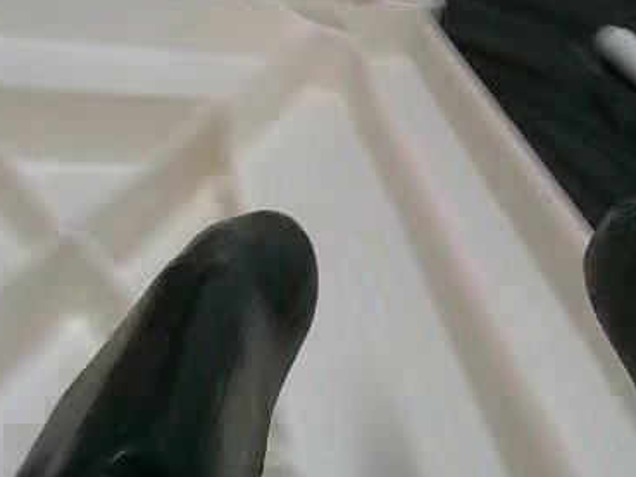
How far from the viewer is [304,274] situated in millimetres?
96

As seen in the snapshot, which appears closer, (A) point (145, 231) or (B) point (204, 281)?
(B) point (204, 281)

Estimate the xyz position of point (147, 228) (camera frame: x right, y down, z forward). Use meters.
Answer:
(-0.058, -0.004, 0.252)

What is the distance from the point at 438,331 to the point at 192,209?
10.2cm

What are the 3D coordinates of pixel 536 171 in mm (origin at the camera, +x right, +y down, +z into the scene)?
(91, -28, 282)

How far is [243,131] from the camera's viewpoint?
0.308 metres

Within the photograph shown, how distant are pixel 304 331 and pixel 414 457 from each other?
0.111 meters

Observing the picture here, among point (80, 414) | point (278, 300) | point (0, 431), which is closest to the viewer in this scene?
point (80, 414)

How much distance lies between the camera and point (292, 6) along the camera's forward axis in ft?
1.186

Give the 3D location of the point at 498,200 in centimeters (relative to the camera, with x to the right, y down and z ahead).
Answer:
(7.6, -1.6, 29.0)

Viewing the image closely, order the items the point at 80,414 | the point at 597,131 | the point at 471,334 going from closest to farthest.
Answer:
the point at 80,414 → the point at 471,334 → the point at 597,131

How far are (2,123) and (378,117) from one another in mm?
159

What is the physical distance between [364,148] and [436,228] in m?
0.065

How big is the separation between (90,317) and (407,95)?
0.674 ft

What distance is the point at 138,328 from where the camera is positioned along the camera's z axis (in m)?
0.072

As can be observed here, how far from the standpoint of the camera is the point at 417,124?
1.096 feet

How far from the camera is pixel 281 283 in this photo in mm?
89

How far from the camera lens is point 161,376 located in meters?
0.065

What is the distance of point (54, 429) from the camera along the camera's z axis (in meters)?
0.066

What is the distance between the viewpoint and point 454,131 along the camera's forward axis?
13.03 inches

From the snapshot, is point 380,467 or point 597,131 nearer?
point 380,467
